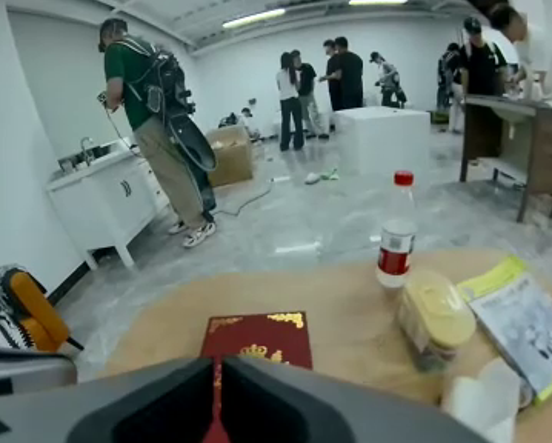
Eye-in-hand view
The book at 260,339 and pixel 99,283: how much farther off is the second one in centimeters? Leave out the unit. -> 99.1
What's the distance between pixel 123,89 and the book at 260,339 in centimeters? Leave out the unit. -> 153.2
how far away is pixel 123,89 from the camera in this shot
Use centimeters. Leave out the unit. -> 111.5
